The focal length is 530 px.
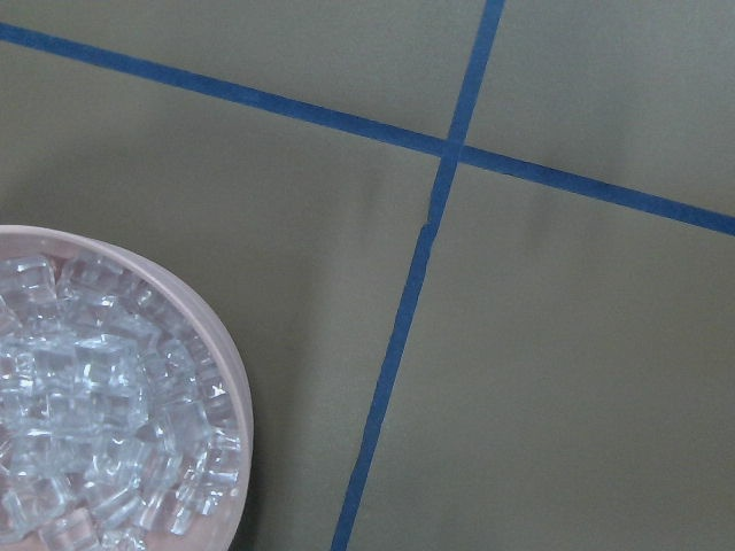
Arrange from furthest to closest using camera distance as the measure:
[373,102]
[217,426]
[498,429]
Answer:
[498,429], [373,102], [217,426]

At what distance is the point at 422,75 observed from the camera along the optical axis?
301 millimetres

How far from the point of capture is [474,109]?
30.2 cm

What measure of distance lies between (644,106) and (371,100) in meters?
0.153

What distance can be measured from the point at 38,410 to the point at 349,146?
0.219 metres

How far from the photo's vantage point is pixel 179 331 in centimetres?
26.8

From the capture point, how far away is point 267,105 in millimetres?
307

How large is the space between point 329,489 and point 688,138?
29.8cm

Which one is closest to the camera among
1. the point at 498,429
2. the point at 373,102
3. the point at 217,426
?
the point at 217,426

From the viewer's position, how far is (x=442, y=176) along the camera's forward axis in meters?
0.307

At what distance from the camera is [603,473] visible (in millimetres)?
326

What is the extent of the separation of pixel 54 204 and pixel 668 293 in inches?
14.54

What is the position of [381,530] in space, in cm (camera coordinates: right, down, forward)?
(0.8, 16.4, 33.8)

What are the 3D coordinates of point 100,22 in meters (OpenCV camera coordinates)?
(-0.155, -0.146, 0.306)

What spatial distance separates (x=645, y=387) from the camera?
31.8cm

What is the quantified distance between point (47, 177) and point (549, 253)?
30.2cm

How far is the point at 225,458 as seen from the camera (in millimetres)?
278

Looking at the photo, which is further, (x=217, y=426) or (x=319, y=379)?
(x=319, y=379)

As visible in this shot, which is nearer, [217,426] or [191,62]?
[217,426]

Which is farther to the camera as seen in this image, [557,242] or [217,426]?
[557,242]

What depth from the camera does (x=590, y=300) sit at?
1.026 ft

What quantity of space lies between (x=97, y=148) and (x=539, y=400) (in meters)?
0.305

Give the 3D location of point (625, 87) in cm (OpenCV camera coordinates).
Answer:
(14.3, -10.4, 29.6)
